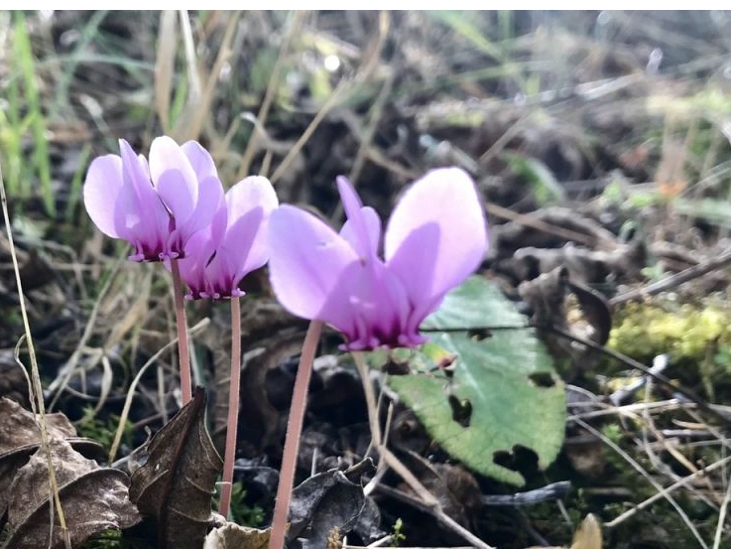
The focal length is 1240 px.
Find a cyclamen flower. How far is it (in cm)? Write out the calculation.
Pixel: (372, 278)
Edge pixels: (277, 295), (484, 223)
Size in the image = √((484 - 277)² + (295 - 223)²) = 219 px
True size ≈ 3.5 cm
Depth = focal length × true size / size in the image = 1240 × 3.5 / 219 = 19.8 cm
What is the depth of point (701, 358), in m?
0.36
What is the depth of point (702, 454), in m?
0.33
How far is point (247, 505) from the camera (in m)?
0.29
